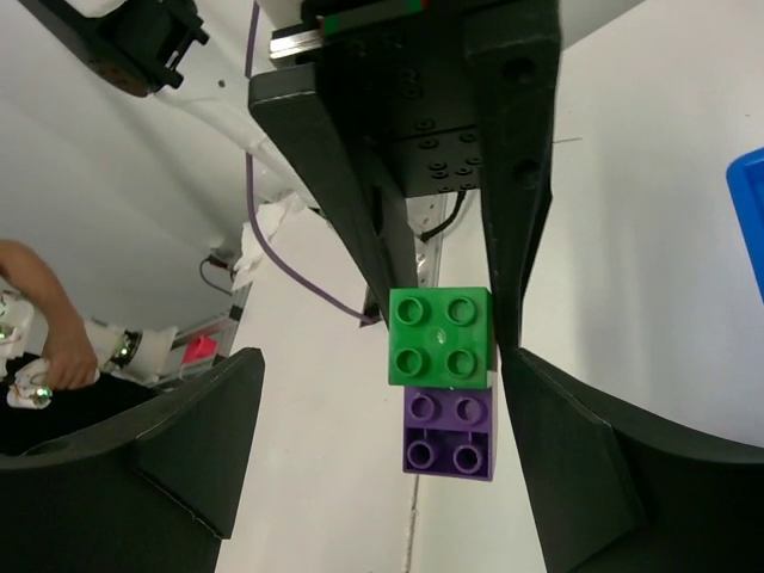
Input: If the gripper were to line up with the green brick at x=442, y=327, would it shift left or right? Format: JSON
Output: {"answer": "right"}
Input: What advance is still needed to bring the fingertips level with the green brick at x=442, y=327 (cm)? Format: JSON
Output: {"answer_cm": 0.8}
Input: After a 10 cm push forward along its pointing axis, is the end effector still shy of the blue tray at x=744, y=170? Format: JSON
Output: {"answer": true}
Input: Tell me how far the end effector's fingertips are from the purple brick at x=449, y=432. In cm, please. Format: JSON
Output: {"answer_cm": 3.9}
